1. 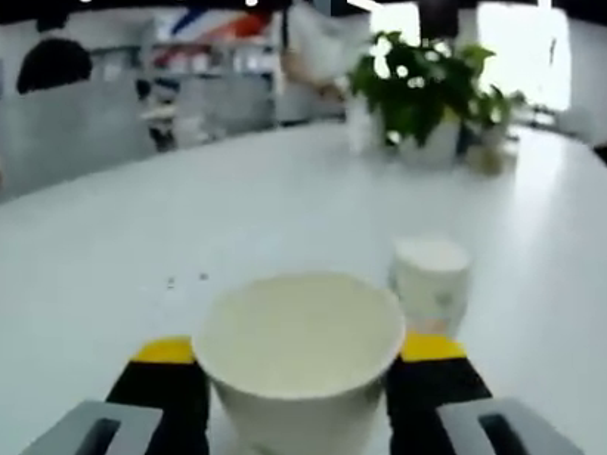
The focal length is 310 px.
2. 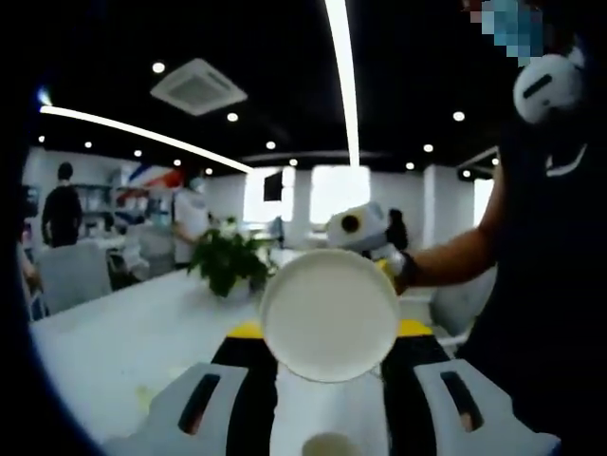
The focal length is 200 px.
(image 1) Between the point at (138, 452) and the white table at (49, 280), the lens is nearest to the point at (138, 452).
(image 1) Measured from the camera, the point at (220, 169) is 66.3 cm away.
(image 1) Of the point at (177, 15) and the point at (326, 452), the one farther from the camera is the point at (177, 15).
